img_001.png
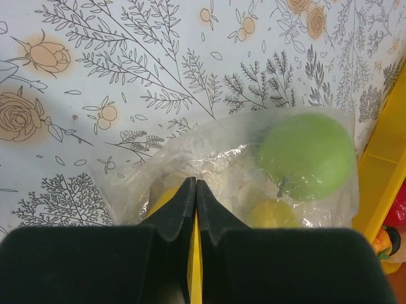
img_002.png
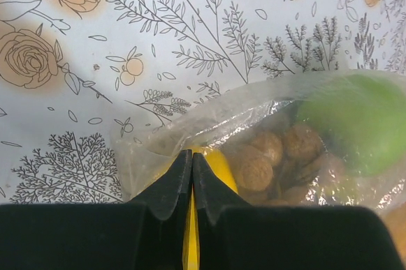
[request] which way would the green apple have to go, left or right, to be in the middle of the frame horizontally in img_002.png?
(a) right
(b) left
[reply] (b) left
